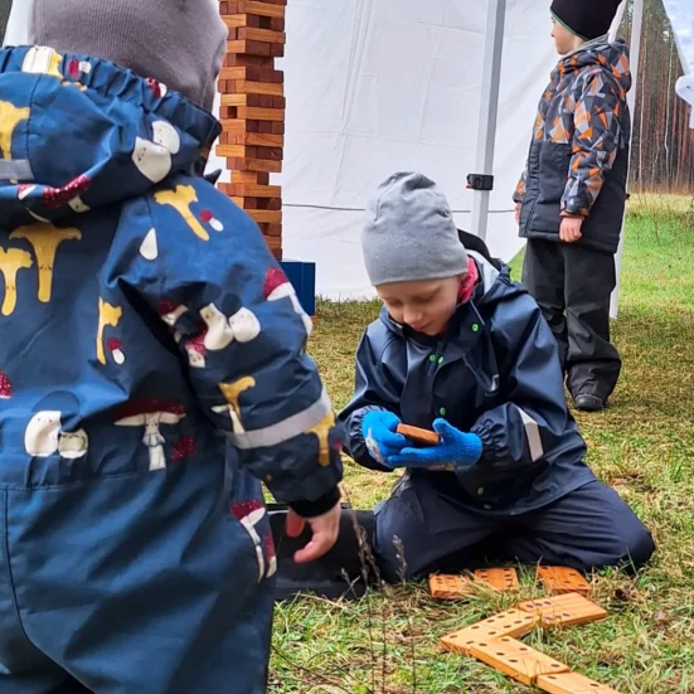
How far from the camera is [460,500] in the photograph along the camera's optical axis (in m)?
2.48

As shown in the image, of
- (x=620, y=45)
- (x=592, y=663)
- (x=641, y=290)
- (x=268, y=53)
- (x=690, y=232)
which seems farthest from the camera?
(x=690, y=232)

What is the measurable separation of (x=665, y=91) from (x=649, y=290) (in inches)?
257

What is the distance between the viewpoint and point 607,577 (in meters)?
2.39

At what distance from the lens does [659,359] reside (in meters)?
5.29

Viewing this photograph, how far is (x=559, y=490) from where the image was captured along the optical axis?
2.46 m

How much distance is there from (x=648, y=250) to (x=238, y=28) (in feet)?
25.5

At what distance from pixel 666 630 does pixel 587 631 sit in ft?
0.54

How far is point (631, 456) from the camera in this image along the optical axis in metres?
3.47

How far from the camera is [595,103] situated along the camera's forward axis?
158 inches

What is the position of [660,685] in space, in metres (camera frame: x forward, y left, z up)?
(1.90, -0.55, -0.59)

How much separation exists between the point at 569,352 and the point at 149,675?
3299 mm

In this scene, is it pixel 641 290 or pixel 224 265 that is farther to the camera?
pixel 641 290

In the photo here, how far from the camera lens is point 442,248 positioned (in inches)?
87.3

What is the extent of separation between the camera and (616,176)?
416cm

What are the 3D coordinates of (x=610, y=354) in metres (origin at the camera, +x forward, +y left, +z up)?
(4.19, -1.01, -0.03)

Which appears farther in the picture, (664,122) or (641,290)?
(664,122)

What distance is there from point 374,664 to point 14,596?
938 millimetres

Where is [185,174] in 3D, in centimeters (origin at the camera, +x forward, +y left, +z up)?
(120, 18, 19)

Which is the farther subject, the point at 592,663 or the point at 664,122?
the point at 664,122

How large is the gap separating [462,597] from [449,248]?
74 centimetres

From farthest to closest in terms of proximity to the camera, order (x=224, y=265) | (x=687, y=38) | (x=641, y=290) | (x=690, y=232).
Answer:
(x=690, y=232), (x=641, y=290), (x=687, y=38), (x=224, y=265)

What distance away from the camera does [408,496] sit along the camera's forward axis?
2.53 metres
